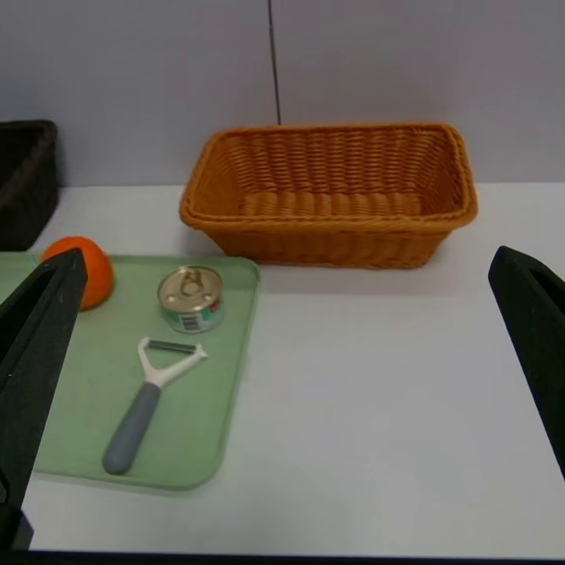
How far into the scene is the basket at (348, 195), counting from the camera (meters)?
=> ~0.656 meters
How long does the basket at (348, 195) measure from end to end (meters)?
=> ~0.287 meters
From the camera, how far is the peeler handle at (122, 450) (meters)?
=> ~0.415 meters
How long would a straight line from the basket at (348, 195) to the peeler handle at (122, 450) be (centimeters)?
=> ~42.0 centimeters
